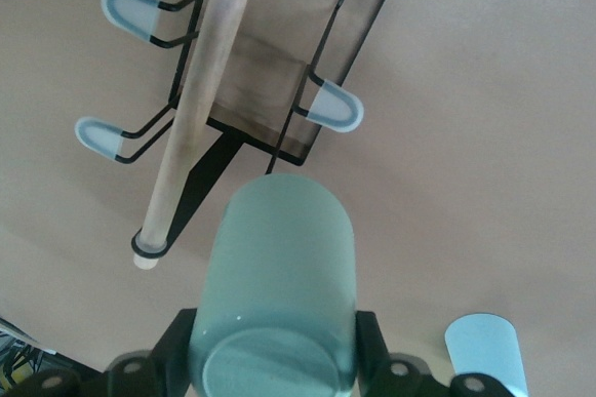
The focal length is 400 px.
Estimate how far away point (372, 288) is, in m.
0.433
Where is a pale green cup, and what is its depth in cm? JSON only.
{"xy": [273, 358], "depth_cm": 12.6}
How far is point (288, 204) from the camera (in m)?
0.176
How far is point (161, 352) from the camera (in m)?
0.123
